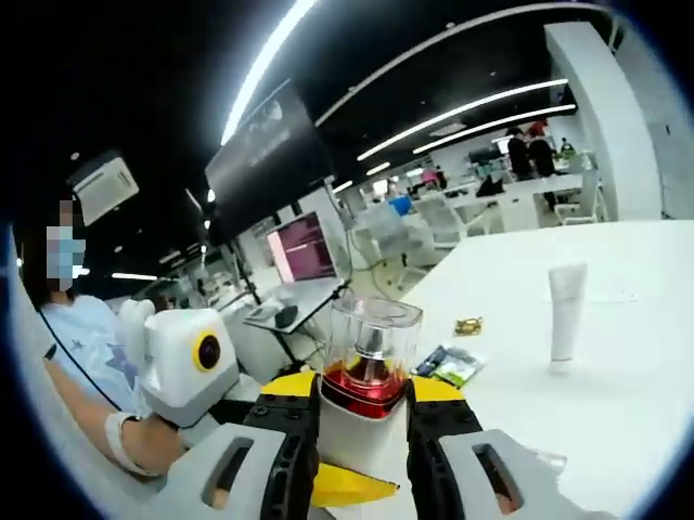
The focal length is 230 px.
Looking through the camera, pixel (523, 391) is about 10 inches away.
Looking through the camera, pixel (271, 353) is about 67 inches away.
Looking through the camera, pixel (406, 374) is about 4 inches away.
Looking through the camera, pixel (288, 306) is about 25 inches away.
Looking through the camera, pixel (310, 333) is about 87 inches away.
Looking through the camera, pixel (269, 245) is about 35 inches away.
